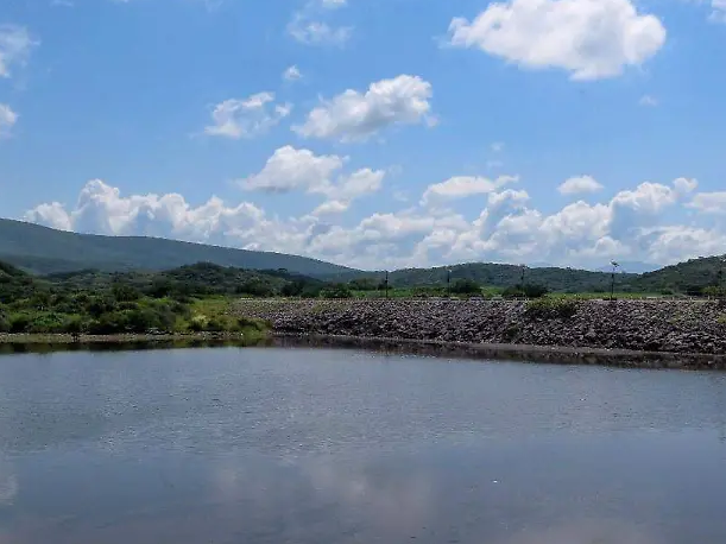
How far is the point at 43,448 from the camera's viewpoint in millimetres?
21779

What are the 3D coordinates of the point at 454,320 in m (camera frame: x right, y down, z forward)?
(6.72, 3.57, 66.40)

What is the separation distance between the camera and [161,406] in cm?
2898

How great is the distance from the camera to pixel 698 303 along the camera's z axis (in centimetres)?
5560

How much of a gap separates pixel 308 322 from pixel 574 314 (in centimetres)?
2588

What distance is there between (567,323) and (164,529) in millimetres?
47320

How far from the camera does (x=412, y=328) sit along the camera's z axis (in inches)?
2676

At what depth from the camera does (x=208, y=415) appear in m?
27.1

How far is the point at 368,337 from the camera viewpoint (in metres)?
70.0

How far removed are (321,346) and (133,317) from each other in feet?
65.5

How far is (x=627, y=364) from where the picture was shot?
43.3 meters

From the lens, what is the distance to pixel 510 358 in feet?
160

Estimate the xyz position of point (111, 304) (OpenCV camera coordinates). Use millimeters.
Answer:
(-21661, 2894, 79205)

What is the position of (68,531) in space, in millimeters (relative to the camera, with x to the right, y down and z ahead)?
(-4696, 4151, 14486)

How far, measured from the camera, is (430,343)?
6148cm
